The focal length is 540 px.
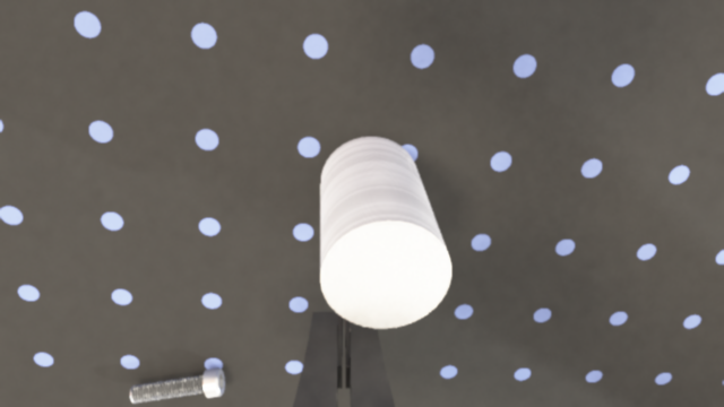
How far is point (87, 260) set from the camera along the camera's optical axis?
162 mm

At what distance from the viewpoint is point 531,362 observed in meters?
0.195

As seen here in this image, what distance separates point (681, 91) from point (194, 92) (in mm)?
132

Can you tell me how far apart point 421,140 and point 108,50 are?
0.084 metres

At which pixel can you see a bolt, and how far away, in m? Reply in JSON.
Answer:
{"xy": [181, 387], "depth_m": 0.180}

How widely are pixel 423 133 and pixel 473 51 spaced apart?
2.5 centimetres

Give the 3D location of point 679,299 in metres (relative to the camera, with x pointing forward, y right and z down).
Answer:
(0.185, 0.109, 0.033)

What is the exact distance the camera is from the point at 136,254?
0.533 ft

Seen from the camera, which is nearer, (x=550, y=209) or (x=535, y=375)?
(x=550, y=209)

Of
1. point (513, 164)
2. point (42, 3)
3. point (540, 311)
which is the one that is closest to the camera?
point (42, 3)

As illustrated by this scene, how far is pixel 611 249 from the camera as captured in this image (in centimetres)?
17.3

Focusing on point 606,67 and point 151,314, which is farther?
point 151,314

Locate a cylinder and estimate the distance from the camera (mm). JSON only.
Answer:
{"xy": [379, 236], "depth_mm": 109}

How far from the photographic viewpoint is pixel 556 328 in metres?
0.188

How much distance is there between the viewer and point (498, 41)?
0.457ft

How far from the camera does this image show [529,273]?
0.175 m

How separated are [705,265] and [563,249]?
1.97 inches

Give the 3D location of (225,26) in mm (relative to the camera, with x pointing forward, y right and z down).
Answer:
(133, -34, -44)

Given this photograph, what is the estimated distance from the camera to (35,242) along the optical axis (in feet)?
0.519
